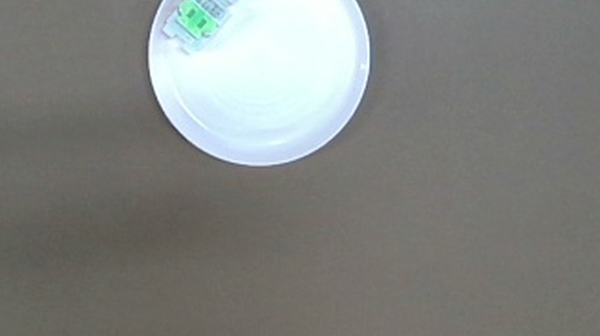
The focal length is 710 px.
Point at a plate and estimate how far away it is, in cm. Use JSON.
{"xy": [271, 94], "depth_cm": 60.5}
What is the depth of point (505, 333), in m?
0.634
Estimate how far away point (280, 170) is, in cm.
61.9
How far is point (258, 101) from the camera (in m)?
0.606
